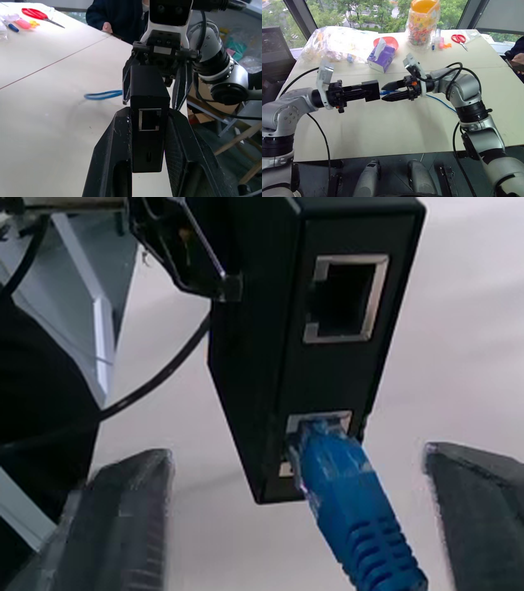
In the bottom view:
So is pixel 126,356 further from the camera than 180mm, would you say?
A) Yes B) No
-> A)
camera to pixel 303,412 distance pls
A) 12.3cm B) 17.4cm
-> A)
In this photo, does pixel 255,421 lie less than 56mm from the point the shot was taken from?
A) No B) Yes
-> A)
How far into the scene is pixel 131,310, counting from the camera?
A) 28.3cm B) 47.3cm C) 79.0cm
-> B)
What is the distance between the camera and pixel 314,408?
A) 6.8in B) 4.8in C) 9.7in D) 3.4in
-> B)
